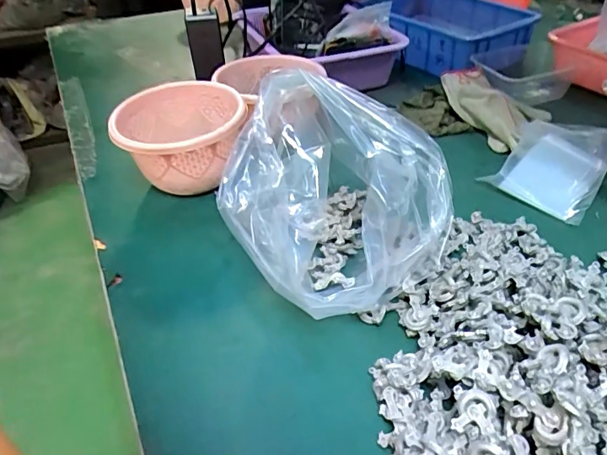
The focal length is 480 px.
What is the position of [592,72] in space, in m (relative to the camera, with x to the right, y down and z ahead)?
(0.445, -0.240, 0.715)

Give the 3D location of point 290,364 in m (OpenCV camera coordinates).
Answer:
(-0.010, 0.110, 0.391)

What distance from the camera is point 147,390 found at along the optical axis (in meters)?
0.382

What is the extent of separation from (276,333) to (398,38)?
1.731ft

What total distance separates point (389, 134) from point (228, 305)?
214 mm

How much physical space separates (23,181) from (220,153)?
5.882 feet

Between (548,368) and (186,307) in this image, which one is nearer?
(548,368)

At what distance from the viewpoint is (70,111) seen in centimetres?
84.8

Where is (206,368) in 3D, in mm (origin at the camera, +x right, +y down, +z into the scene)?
(-78, 113, 396)

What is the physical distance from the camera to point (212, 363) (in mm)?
400

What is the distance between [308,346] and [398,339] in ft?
0.247

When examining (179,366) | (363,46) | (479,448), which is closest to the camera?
(479,448)

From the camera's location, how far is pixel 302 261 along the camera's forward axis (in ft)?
1.392

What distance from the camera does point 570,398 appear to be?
251 mm

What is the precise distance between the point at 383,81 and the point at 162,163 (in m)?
0.433

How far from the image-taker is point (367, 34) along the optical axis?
0.722 meters

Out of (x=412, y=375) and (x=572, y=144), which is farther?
(x=572, y=144)

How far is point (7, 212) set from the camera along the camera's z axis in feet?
6.525

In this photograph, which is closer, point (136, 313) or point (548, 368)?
point (548, 368)

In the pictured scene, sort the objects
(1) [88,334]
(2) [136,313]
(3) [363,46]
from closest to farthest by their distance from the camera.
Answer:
(2) [136,313] → (3) [363,46] → (1) [88,334]

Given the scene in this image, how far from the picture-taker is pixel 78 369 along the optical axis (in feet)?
4.308

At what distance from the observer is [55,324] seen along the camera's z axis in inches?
58.81

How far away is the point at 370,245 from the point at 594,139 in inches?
14.75
